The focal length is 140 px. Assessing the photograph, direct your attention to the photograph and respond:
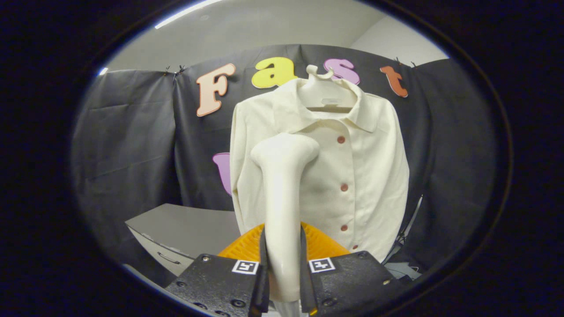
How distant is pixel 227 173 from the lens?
0.697 metres

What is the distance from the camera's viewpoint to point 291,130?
24.3 cm

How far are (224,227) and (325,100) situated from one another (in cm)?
47.8

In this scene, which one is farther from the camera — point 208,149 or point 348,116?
point 208,149

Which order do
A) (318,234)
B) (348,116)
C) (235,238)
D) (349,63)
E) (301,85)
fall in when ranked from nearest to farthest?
(318,234) < (348,116) < (301,85) < (235,238) < (349,63)

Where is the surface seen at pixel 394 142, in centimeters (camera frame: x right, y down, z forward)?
(23.5, -5.3, 24.3)

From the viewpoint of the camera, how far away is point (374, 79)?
53.3 centimetres

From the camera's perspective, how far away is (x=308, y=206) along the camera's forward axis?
252mm

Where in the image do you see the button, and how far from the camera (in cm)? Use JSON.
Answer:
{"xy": [341, 140], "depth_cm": 23.8}

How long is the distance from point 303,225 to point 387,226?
27.7 centimetres

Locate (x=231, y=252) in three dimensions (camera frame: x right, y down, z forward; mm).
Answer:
(-37, 70, 76)

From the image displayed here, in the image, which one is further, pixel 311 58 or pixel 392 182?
pixel 311 58

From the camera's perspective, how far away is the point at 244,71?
579 mm

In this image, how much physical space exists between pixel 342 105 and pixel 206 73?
2.675ft

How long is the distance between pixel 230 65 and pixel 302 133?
731 mm

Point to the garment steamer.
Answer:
[282,193]

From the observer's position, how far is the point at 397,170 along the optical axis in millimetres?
247

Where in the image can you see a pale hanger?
(324, 84)

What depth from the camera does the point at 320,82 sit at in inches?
10.26

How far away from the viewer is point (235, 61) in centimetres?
56.6
